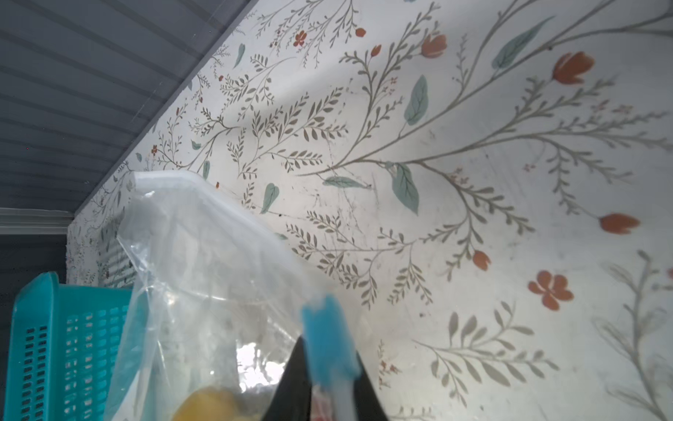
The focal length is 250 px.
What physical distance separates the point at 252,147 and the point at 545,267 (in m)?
0.25

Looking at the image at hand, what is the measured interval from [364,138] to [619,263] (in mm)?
148

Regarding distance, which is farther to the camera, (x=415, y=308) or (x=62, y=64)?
(x=62, y=64)

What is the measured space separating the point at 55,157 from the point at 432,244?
2.238ft

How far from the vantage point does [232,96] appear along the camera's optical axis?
0.920ft

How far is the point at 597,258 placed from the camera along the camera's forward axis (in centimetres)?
12.2

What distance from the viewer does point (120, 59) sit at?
1.063 ft

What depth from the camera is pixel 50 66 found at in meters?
0.30

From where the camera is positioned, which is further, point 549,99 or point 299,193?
point 299,193

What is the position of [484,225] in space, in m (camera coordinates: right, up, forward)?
(0.084, -0.008, 0.146)

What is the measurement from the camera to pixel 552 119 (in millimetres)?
134

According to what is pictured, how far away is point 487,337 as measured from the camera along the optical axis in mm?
142

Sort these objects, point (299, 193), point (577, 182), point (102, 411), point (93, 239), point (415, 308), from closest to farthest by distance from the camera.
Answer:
point (577, 182) < point (415, 308) < point (299, 193) < point (102, 411) < point (93, 239)

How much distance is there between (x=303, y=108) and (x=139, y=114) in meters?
0.38

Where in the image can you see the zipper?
(168, 180)

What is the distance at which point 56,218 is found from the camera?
624mm

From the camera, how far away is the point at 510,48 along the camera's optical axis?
14.5 centimetres

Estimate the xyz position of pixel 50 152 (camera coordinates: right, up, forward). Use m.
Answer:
(-0.539, 0.102, 0.438)
